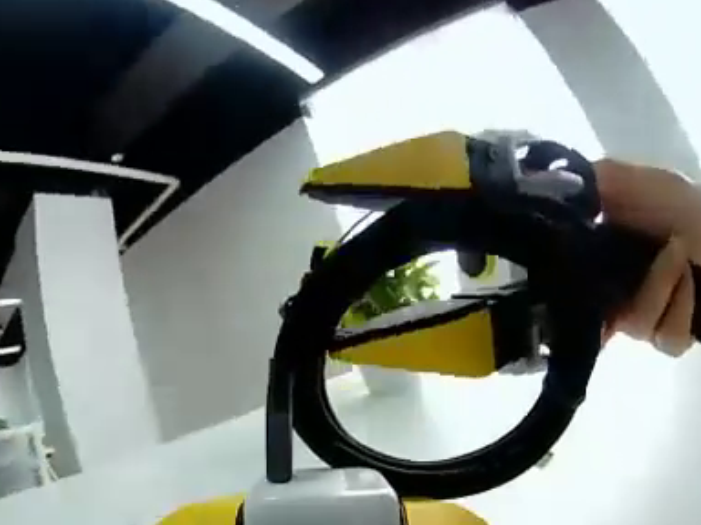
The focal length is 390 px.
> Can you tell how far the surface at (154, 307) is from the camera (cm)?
328.9 centimetres
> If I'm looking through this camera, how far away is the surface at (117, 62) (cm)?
172.7 centimetres
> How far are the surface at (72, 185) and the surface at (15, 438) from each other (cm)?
223.3 centimetres
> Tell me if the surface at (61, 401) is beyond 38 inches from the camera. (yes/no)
yes
